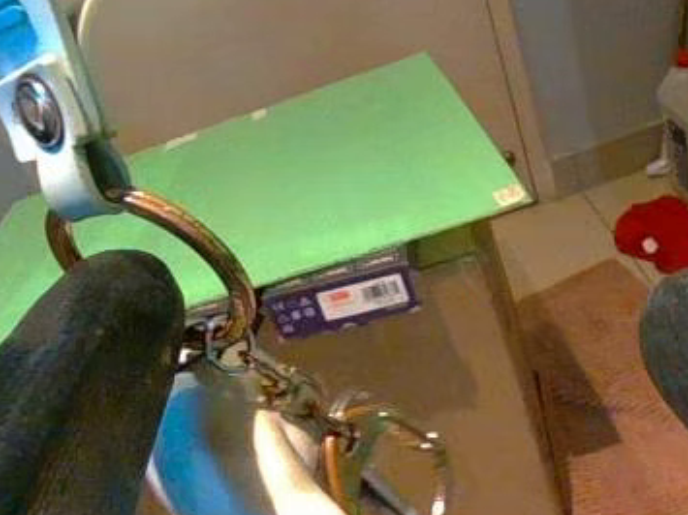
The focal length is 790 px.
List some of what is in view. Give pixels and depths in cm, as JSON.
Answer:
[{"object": "keys", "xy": [274, 459], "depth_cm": 11.2}]

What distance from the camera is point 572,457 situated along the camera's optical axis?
3.428ft

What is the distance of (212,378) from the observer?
4.31 inches

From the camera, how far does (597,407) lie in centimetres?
108.9

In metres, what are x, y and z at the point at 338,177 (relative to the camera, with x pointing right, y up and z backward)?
(-0.006, 0.084, -0.816)

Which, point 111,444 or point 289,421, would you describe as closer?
point 111,444

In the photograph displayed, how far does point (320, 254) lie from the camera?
69.7 centimetres

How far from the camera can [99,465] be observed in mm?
73

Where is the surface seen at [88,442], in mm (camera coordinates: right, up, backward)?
(-23, -17, -71)

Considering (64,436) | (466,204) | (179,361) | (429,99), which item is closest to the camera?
(64,436)

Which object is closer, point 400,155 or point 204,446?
point 204,446

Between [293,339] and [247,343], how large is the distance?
26.20 inches

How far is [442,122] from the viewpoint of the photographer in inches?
32.84

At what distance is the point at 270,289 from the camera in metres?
0.69

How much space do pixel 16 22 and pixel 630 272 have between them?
1307 mm

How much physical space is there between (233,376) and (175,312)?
0.02m

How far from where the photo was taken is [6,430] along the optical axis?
0.212 ft

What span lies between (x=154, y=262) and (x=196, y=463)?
31mm
